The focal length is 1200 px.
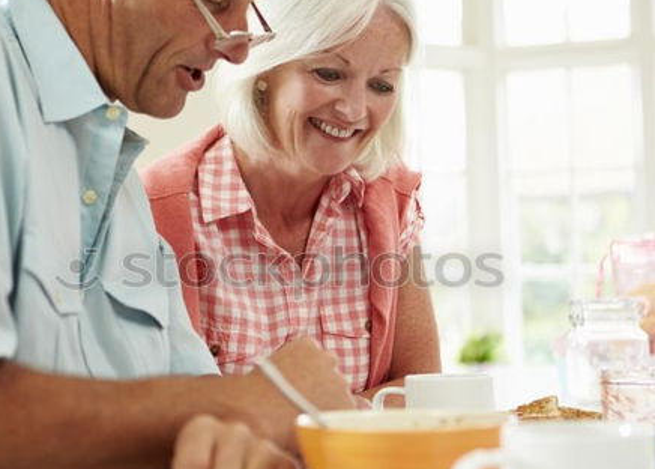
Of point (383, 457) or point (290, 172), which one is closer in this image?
point (383, 457)

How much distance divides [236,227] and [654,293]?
1168 millimetres

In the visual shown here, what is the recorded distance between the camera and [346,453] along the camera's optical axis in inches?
33.5

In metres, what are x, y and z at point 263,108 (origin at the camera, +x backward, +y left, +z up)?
(-2.20, 0.12, 0.23)

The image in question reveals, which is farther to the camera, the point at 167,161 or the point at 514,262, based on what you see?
the point at 514,262

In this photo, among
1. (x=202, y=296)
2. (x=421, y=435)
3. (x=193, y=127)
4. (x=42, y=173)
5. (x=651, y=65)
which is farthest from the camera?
(x=651, y=65)

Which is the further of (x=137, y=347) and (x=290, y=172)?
(x=290, y=172)

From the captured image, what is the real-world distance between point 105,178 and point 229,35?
224 mm

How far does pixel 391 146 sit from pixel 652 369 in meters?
1.07

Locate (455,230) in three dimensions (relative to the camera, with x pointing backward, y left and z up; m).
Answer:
(-6.49, -0.69, 0.02)

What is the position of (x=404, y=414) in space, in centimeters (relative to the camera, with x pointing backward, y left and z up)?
(-95, -6, -14)

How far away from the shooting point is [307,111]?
84.3 inches

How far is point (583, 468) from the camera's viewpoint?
0.72 m

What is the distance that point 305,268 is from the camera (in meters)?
2.13

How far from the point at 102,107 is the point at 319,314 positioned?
36.6 inches

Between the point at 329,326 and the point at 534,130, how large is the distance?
458cm

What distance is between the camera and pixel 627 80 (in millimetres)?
6346

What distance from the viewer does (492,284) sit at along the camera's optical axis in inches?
253

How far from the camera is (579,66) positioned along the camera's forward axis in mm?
6374

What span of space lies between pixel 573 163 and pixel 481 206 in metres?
0.53

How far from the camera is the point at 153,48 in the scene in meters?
1.34

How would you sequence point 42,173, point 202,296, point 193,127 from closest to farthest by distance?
point 42,173 → point 202,296 → point 193,127

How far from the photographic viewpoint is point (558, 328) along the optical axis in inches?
254
